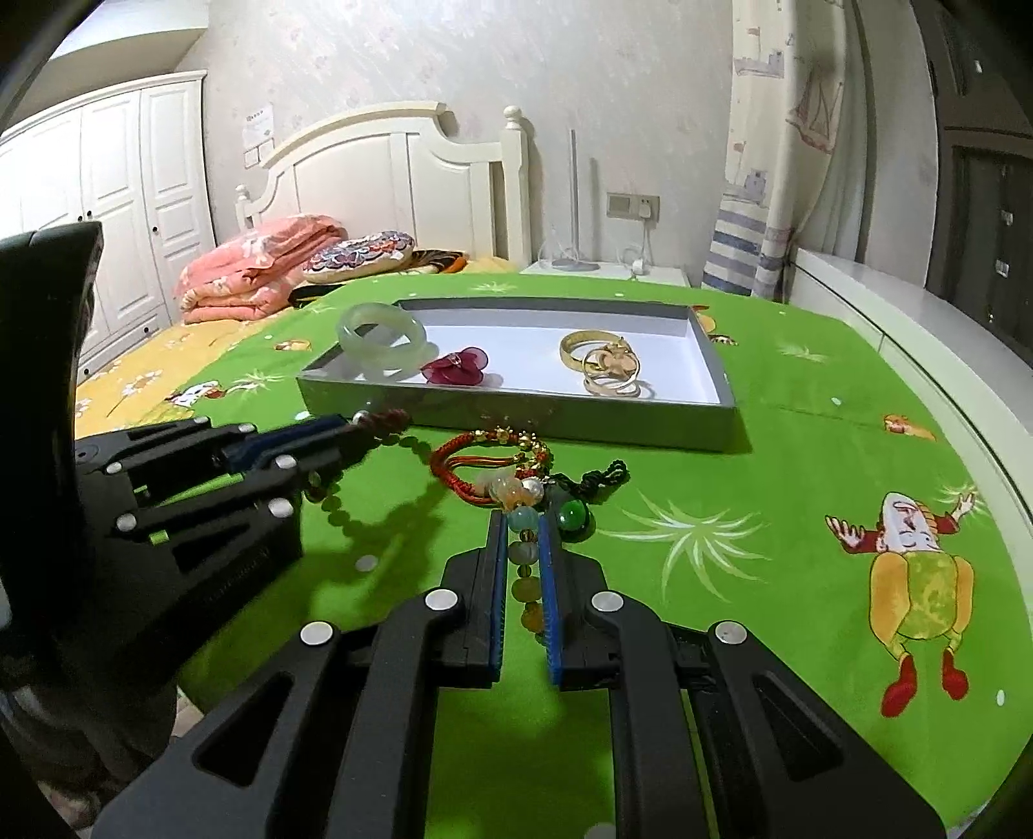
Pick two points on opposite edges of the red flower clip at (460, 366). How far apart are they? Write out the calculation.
True span: about 4.4 cm
Edge pixels: (423, 366), (485, 366)
Apparent span = 485 - 423 = 62 px
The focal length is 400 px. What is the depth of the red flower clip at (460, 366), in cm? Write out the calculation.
Distance = focal length * true span / apparent span = 400 * 4.4 / 62 = 28.4 cm
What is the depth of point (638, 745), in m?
0.039
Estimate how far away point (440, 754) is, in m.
0.098
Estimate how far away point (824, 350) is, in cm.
33.2
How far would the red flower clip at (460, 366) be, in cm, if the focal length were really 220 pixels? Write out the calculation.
Distance = focal length * true span / apparent span = 220 * 4.4 / 62 = 15.6 cm
